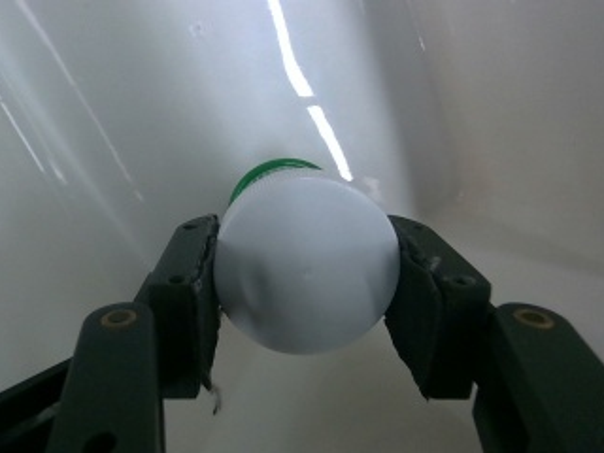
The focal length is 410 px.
Operator: What depth would a depth sensor at the camera report for the small white bottle at (302, 263)? Report lengths in centimetres.
Robot: about 8.6cm
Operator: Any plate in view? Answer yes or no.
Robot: no
Operator: Estimate the true distance between point (419, 316) and point (6, 42). Report lengths in centimetres.
Robot: about 15.6cm
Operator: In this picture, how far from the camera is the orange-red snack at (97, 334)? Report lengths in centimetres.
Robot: I can't spot any orange-red snack.
